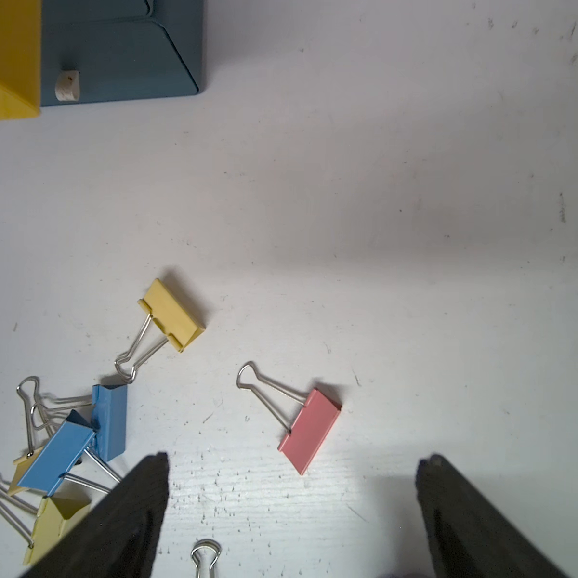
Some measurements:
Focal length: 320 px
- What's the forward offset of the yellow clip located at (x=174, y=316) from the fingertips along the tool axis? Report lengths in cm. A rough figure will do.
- 15 cm
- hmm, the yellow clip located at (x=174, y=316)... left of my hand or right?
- left
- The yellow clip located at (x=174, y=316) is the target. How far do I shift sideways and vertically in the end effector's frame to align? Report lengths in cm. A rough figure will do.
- 9 cm left, 4 cm down
